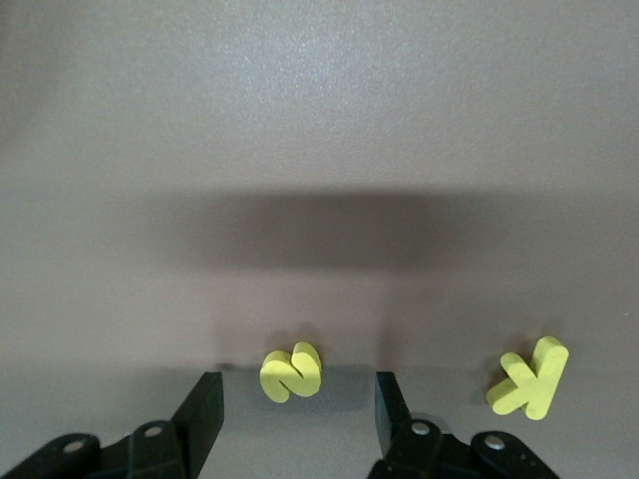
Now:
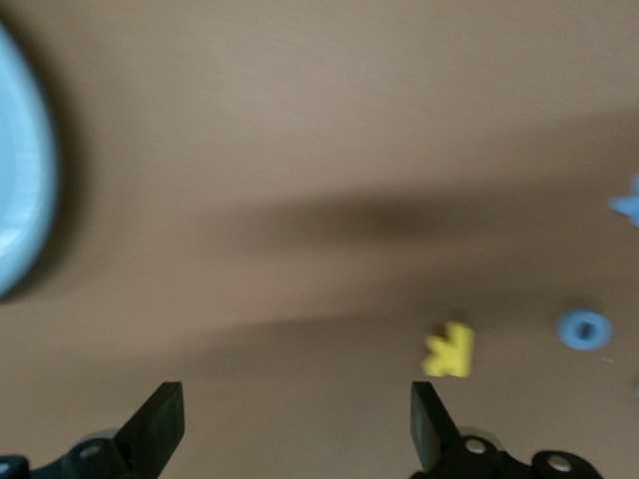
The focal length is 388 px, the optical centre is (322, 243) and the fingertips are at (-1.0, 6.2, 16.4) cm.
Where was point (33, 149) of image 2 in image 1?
out of view
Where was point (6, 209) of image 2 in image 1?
out of view
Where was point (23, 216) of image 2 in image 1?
out of view
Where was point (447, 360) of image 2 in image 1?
[525, 394]
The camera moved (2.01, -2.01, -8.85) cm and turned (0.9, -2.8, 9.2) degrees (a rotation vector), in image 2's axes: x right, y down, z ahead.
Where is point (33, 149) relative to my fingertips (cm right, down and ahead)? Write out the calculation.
In image 1: out of view, so can't triangulate
Estimated depth ≈ 19.7 cm
Right of the camera ≈ -14.9 cm
Down from the camera ≈ -4.9 cm
Offset = (right, down, depth) - fingertips = (-14.9, -4.9, 19.7) - (-1.0, 6.2, 16.4) = (-13.9, -11.1, 3.3) cm
Between the fingers? no
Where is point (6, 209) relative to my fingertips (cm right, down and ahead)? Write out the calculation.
In image 1: out of view, so can't triangulate
Estimated depth ≈ 21.5 cm
Right of the camera ≈ -17.7 cm
Down from the camera ≈ -2.0 cm
Offset = (right, down, depth) - fingertips = (-17.7, -2.0, 21.5) - (-1.0, 6.2, 16.4) = (-16.7, -8.2, 5.1) cm
Between the fingers? no
